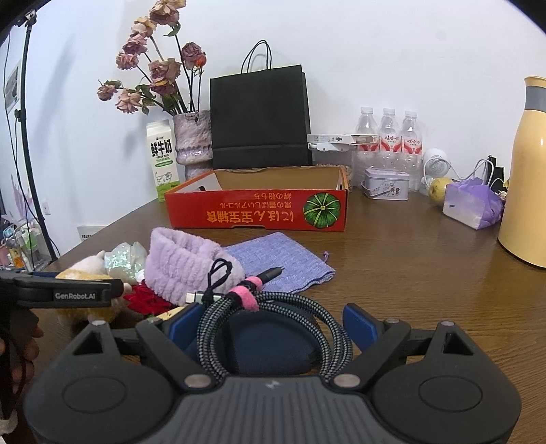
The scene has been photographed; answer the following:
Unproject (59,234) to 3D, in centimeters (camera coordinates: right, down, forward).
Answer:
(-135.8, -7.9, 117.8)

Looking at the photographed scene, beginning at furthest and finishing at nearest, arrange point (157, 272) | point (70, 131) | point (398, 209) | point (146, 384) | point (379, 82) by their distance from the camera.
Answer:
1. point (70, 131)
2. point (379, 82)
3. point (398, 209)
4. point (157, 272)
5. point (146, 384)

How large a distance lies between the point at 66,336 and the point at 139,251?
0.481 feet

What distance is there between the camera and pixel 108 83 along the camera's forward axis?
0.523m

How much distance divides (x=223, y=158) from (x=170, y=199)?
25.3 centimetres

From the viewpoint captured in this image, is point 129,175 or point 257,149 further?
point 129,175

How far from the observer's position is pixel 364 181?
59.5cm

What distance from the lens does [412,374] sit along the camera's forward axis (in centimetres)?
5.3

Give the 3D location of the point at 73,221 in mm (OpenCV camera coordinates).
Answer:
(-1113, -139, 1083)

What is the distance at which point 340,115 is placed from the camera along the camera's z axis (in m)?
0.616

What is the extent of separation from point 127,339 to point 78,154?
127.9 centimetres

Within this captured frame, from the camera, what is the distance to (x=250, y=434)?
1.51 inches

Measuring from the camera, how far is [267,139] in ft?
1.929

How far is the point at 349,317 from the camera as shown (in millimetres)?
125

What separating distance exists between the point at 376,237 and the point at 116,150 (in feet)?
3.251

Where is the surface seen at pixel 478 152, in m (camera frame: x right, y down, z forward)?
(0.613, -0.282, 0.533)

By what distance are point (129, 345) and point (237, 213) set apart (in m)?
0.357

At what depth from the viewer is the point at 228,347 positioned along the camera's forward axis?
0.560 ft

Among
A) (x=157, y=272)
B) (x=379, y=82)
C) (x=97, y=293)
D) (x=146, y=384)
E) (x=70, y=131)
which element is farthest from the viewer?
(x=70, y=131)

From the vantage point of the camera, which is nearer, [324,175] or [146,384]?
[146,384]

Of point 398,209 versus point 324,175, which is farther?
point 324,175

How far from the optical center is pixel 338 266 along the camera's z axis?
31.2 cm

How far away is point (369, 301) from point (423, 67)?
678mm
